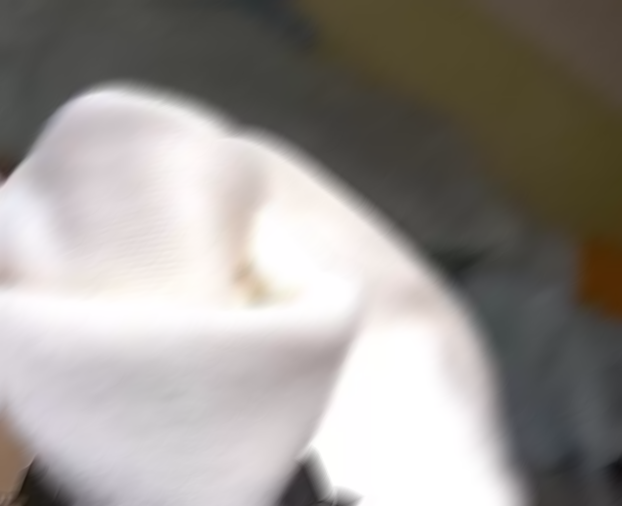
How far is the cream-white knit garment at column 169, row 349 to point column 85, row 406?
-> 16 mm
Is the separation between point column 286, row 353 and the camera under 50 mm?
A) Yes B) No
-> B
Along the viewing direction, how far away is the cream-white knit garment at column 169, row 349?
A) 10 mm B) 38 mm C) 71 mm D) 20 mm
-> C
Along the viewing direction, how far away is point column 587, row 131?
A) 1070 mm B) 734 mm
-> A
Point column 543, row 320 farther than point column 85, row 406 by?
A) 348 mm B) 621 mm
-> B
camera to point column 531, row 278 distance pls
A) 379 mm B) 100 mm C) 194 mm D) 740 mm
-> D
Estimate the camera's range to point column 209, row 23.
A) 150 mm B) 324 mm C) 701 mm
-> C
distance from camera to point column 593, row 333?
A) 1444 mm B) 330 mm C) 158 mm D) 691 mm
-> D
